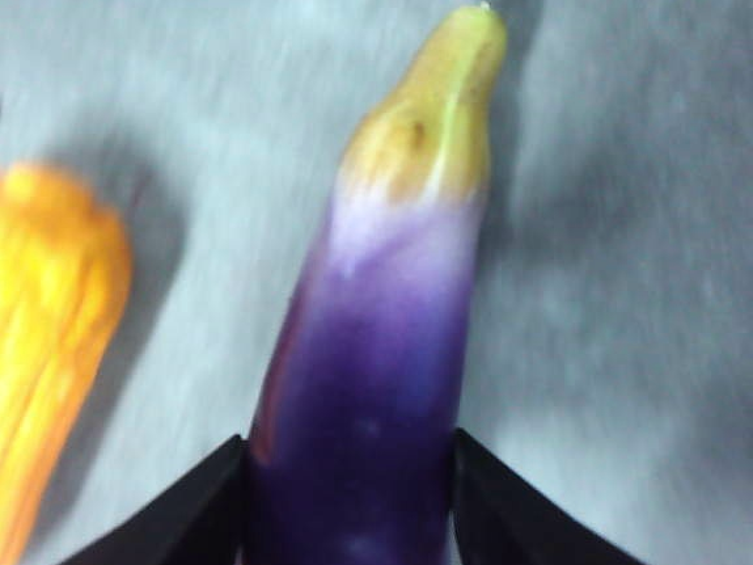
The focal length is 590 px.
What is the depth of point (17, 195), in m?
0.120
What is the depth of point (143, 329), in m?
0.154
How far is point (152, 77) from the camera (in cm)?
13.9
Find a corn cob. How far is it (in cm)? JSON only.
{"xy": [7, 363], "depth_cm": 12.3}
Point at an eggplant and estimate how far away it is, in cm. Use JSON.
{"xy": [375, 391], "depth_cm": 9.6}
